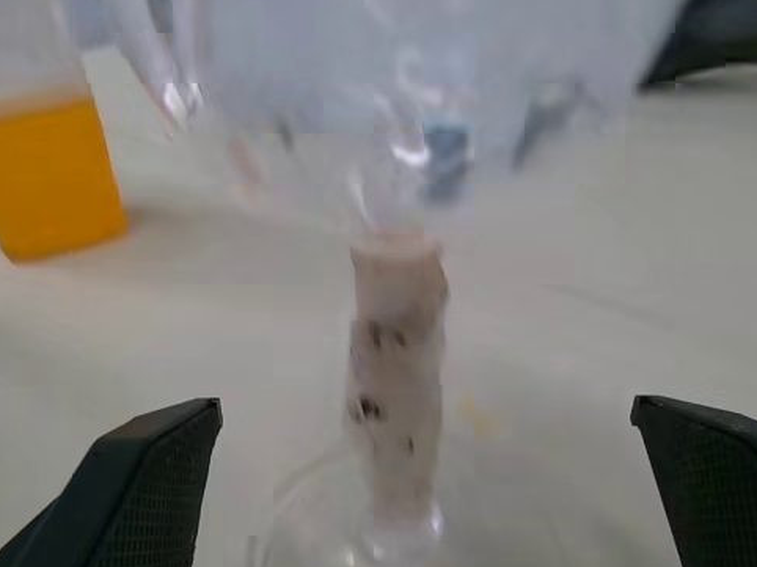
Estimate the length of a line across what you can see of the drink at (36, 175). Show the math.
True size ≈ 6.3 cm
Edge pixels: (17, 102), (58, 253)
Size in pixels = √((58 − 17)² + (253 − 102)²) = 156 px
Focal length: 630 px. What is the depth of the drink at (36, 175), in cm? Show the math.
Depth = focal length × true size ÷ size in pixels = 630 × 6.3 ÷ 156 = 25.4 cm
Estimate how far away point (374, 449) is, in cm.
11.0
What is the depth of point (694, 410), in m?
0.090
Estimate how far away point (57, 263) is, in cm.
26.9
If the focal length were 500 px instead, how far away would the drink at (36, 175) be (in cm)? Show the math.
Depth = focal length × true size ÷ size in pixels = 500 × 6.3 ÷ 156 = 20.2 cm
